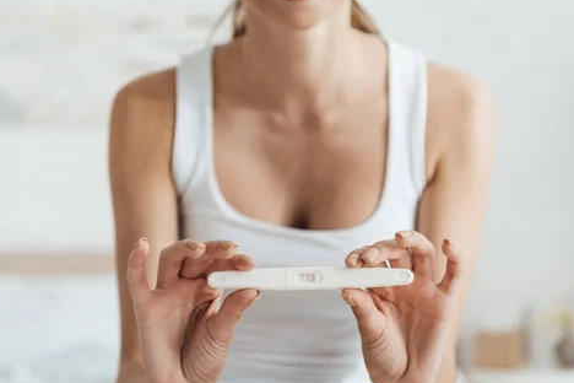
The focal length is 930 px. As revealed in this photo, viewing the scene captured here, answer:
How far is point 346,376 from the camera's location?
1.07m

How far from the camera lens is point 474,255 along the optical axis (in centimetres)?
114

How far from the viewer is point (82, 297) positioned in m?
2.42

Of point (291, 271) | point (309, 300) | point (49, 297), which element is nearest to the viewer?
point (291, 271)

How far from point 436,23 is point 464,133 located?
175cm

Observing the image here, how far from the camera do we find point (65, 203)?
2.76 metres

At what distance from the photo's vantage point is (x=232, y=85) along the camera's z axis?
119cm

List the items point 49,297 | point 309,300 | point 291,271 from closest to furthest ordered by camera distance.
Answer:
point 291,271 → point 309,300 → point 49,297

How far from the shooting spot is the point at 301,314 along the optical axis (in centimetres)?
108

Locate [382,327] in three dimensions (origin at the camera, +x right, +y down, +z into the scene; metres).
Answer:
(0.09, 0.13, 0.87)

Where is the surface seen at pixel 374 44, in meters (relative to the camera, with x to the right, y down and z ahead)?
(0.11, -0.19, 1.22)

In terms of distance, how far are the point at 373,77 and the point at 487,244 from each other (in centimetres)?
175

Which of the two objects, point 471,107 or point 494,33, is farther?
point 494,33

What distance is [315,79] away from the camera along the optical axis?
1.16 meters

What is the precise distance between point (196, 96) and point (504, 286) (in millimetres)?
1890

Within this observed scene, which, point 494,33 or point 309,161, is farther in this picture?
point 494,33

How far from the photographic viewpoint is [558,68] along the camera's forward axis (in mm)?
2819

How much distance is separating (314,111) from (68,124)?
173 cm

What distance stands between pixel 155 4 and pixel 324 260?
1.88 m

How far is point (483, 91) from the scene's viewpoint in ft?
3.83

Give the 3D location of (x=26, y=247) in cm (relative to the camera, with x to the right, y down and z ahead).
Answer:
(-76, 16, 276)

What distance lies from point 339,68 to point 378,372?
1.35ft

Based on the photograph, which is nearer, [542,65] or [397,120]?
[397,120]
